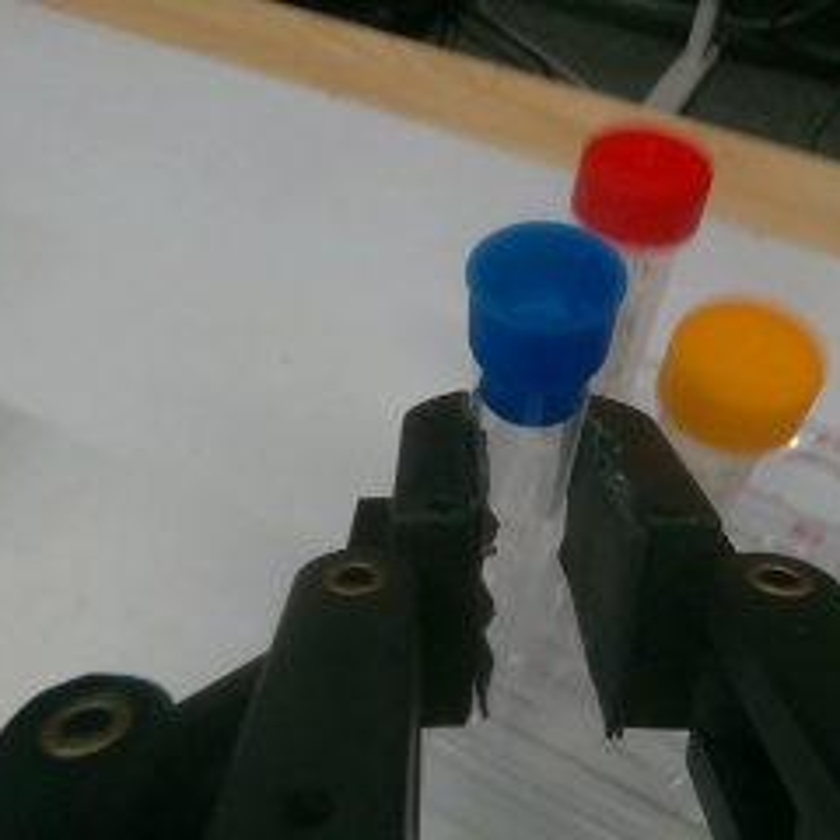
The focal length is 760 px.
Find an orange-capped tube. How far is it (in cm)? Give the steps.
Pixel: (743, 358)
Edges: (672, 332), (786, 440)
Span in the image = √((786 − 672)² + (440 − 332)²) = 157 px
True span ≈ 2.1 cm
Depth = focal length × true span ÷ span in the image = 760 × 2.1 ÷ 157 = 10.2 cm
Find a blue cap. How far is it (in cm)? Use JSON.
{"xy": [547, 274], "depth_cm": 6.4}
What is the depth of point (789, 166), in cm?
36.5
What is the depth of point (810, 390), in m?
0.099
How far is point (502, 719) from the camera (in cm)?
18.7
